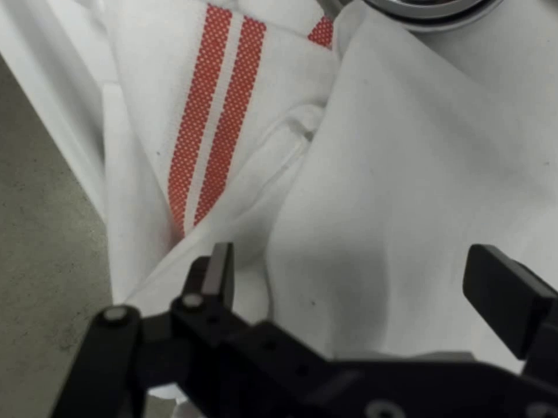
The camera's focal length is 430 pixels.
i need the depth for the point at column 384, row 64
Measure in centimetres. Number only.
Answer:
18.5
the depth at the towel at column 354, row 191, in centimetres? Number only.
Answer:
18.3
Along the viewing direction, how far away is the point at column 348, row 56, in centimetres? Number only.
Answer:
18.2
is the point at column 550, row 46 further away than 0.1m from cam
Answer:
yep
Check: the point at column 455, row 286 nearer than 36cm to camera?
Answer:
yep
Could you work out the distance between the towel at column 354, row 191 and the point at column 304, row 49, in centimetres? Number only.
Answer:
6.3
